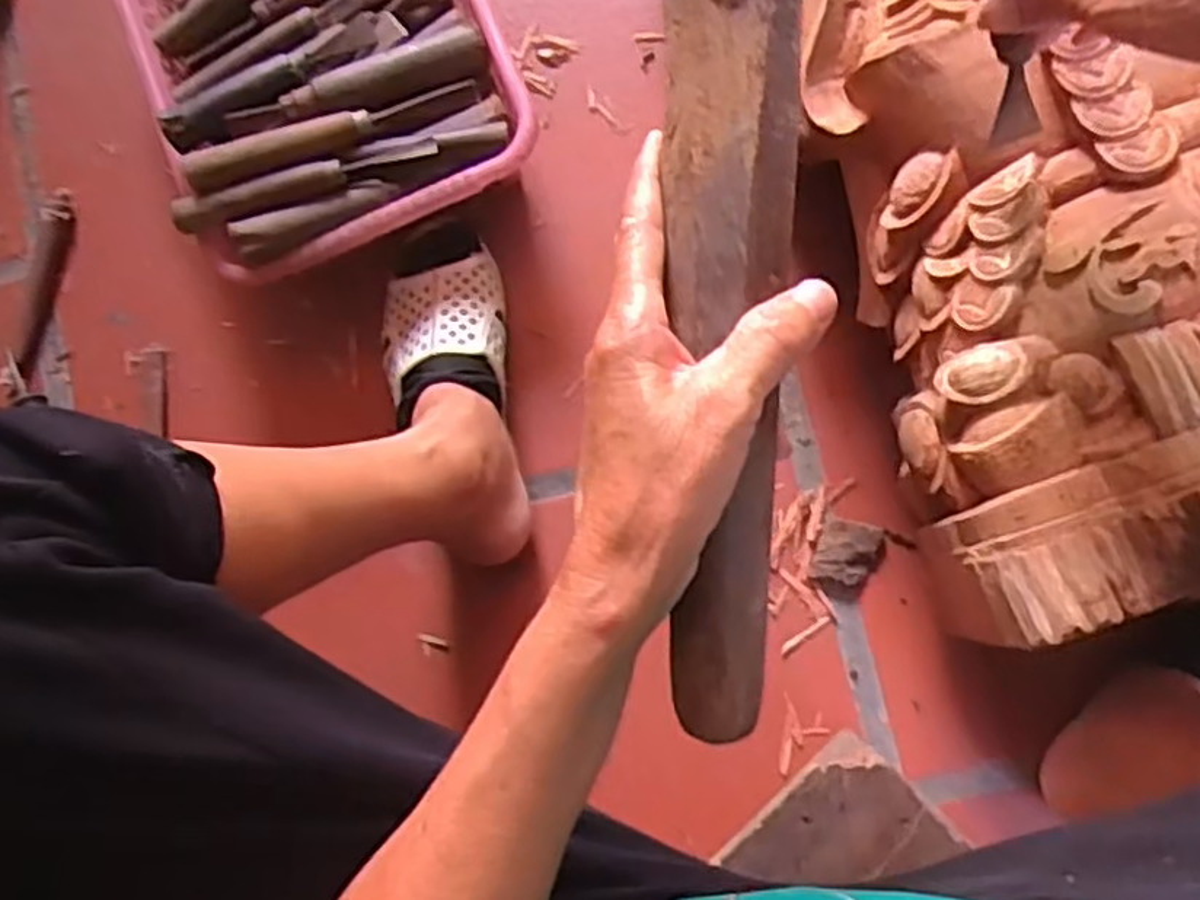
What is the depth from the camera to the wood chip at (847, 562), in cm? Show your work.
Edge pixels: (860, 521), (832, 597)
True size across the line of sight ≈ 5.2 cm
Size in pixels = √((860 − 832)² + (597 − 521)²) = 81 px
Focal length ≈ 960 px
Depth = focal length × true size ÷ size in pixels = 960 × 5.2 ÷ 81 = 61.6 cm
